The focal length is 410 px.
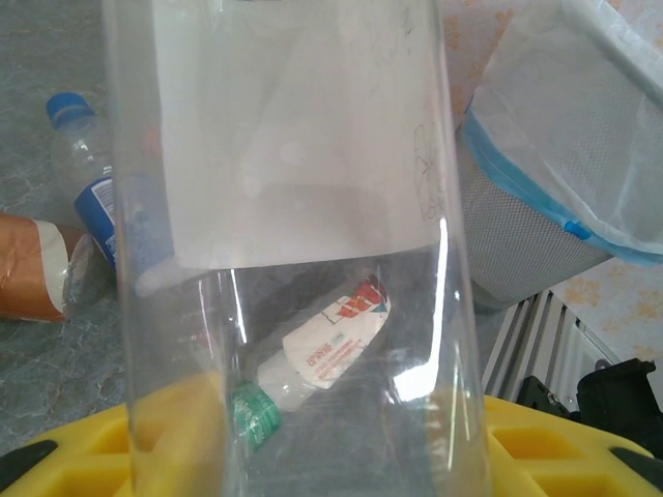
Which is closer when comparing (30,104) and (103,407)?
(103,407)

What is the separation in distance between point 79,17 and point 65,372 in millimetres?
396

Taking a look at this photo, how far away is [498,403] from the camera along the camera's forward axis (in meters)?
0.08

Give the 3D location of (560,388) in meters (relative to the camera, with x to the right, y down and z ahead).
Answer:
(0.297, 0.177, 0.512)

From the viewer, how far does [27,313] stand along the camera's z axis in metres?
0.22

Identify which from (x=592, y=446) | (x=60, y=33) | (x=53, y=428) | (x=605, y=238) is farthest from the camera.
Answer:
(x=60, y=33)

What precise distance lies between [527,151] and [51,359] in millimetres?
414

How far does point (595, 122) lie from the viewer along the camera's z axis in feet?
1.09

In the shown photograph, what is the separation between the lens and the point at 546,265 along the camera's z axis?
42.7 cm

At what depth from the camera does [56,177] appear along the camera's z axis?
0.32 m

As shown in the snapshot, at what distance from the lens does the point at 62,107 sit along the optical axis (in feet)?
1.01

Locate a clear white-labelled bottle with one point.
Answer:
[300, 155]

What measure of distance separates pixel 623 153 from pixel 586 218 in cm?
6.4

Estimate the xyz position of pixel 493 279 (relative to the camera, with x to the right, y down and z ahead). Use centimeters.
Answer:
(18.8, 3.3, 45.7)

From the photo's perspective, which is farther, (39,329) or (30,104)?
(30,104)

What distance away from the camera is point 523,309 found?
57.7 centimetres

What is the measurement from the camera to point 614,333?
621 millimetres

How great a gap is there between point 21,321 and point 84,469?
24.9 cm
